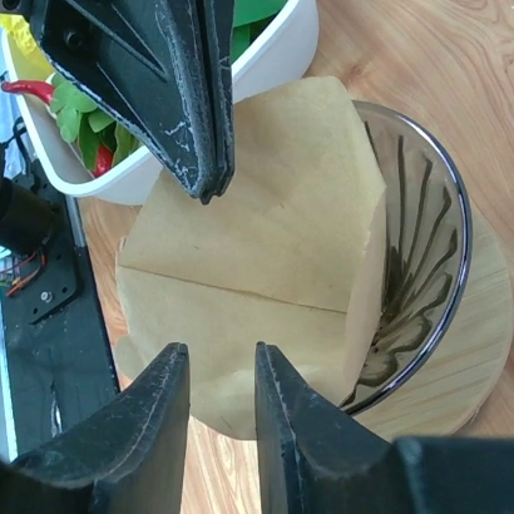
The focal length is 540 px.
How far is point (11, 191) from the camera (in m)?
0.500
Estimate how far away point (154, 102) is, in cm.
17.0
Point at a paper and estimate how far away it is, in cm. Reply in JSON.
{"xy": [252, 270], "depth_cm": 18.4}
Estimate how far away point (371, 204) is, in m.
0.167
